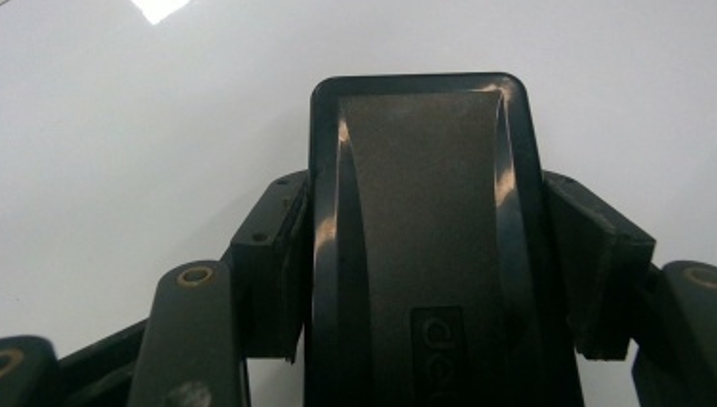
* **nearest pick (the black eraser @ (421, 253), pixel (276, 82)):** The black eraser @ (421, 253).
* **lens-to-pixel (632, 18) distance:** 14 cm.
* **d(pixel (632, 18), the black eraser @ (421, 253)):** 13 cm.
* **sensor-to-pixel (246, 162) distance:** 13 cm.
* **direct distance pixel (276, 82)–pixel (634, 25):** 13 cm.
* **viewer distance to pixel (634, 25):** 14 cm.
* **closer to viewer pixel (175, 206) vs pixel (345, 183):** Pixel (345, 183).
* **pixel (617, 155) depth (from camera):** 12 cm.
